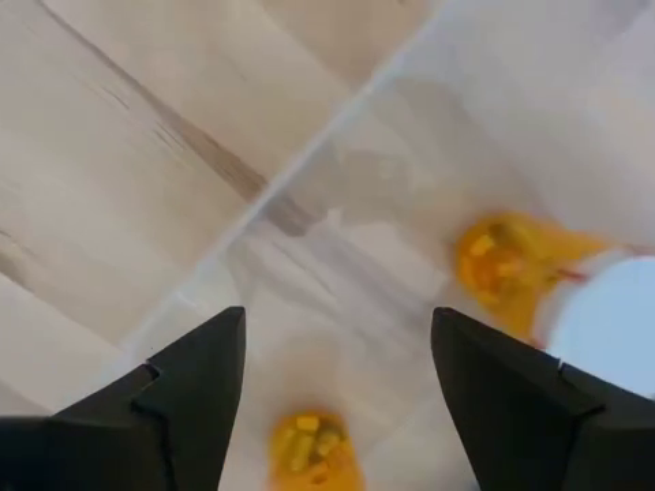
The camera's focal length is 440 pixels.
With respect to the gripper, is the white cap located on the left or on the right?
[1] right
[2] left
[1] right
